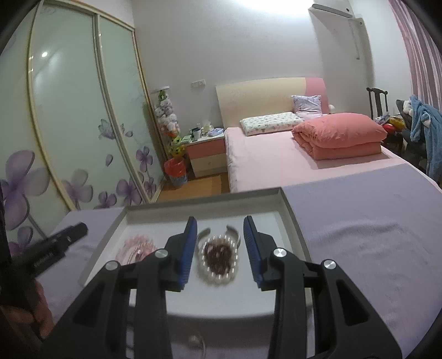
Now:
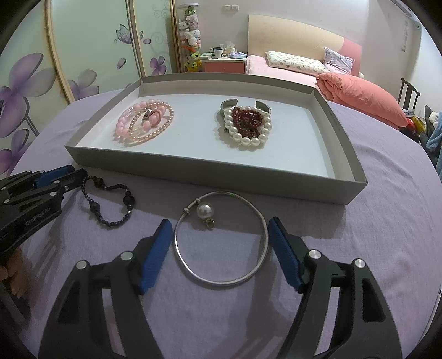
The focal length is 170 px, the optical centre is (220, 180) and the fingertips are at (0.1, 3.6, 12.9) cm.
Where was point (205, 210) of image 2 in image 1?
[194, 341]
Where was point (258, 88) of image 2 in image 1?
[229, 204]
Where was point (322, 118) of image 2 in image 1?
[289, 221]
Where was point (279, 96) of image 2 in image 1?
[249, 206]
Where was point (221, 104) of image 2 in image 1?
[197, 237]
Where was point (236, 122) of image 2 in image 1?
[209, 261]
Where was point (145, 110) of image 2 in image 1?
[136, 251]
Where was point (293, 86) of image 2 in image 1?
[260, 192]
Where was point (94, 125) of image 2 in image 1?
[97, 260]
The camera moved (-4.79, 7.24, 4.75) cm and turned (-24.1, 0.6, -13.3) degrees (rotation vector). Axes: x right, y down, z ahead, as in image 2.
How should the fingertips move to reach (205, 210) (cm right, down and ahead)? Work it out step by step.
Match in image 1: (194, 341)
Lens distortion: too large to triangulate
Depth by eye ≈ 12.3 cm
Right of the camera = (x − centre x) × depth / focal length = (205 − 220) × 12.3 / 170 = -1.1 cm
Down from the camera = (y − centre y) × depth / focal length = (210 − 180) × 12.3 / 170 = 2.2 cm
From the fingertips = (right, down, depth) − fingertips = (-1.1, 2.2, 12.3) − (0.1, 3.6, 12.9) = (-1.2, -1.4, -0.6) cm
If I closed now, would that point be between the fingertips? maybe
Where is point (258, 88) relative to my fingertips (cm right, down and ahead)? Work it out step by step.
Match in image 1: (229, 204)
Lens distortion: too large to triangulate
Depth by eye ≈ 24.5 cm
Right of the camera ≈ 6.3 cm
Down from the camera ≈ -15.1 cm
From the fingertips = (right, down, depth) − fingertips = (6.3, -15.1, 24.5) − (0.1, 3.6, 12.9) = (6.2, -18.7, 11.6) cm
If I closed now, would that point be between the fingertips? no
